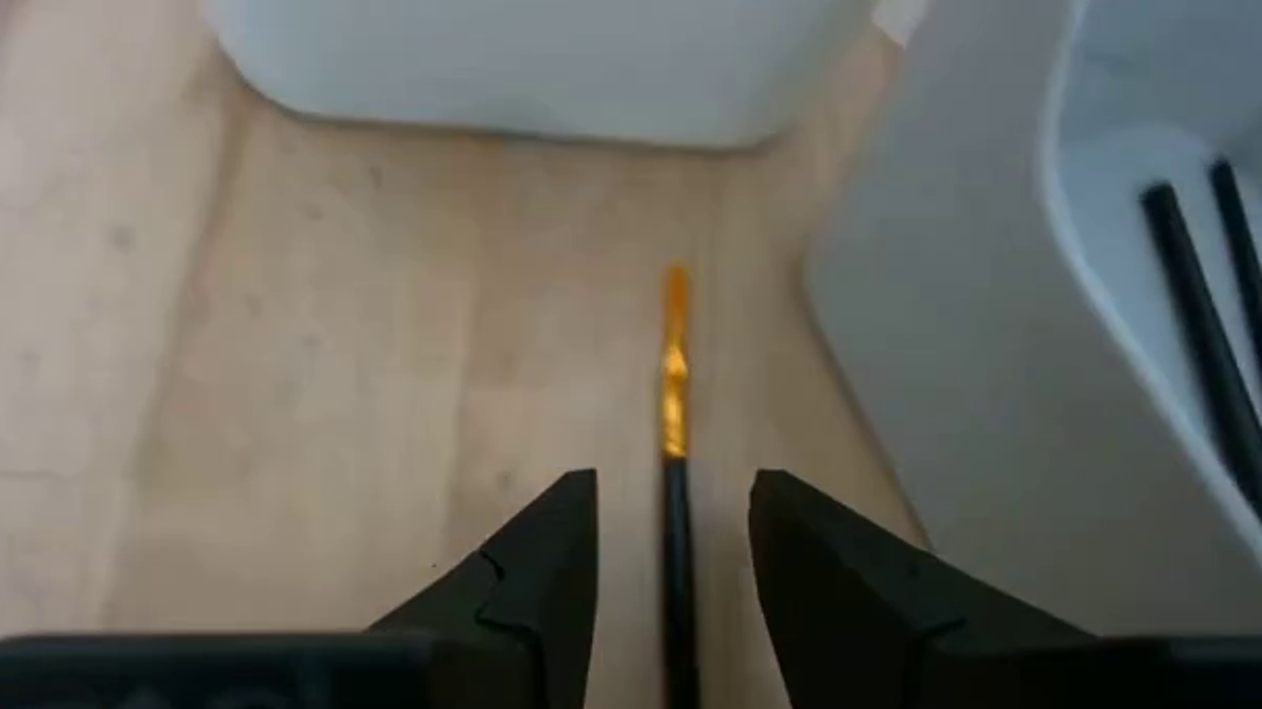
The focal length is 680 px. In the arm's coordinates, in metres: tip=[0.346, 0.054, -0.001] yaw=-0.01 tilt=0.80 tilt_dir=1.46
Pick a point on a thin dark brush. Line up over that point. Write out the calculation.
Thin dark brush: pixel (670, 426)
Where the gripper would land: (668, 499)
Offset right in the picture ≈ 0.001 m
Offset up in the picture ≈ 0.013 m
Picture right, in the arm's axes = (cos(yaw), sin(yaw)) = (cos(-0.01), sin(-0.01)) = (1.000, -0.010)
Picture up, in the arm's axes = (-sin(yaw), cos(yaw)) = (0.010, 1.000)
Move = offset right × picture right + offset up × picture up = 0.001 × (1.000, -0.010) + 0.013 × (0.010, 1.000) = (0.001, 0.013) m
Target = tip + move = (0.346, 0.054) + (0.001, 0.013) = (0.347, 0.067) m
Distance to move = √(0.001² + 0.013²) = 0.013 m
Lined up to begin with (within 0.02 m)? 0.013 < 0.02, so yes
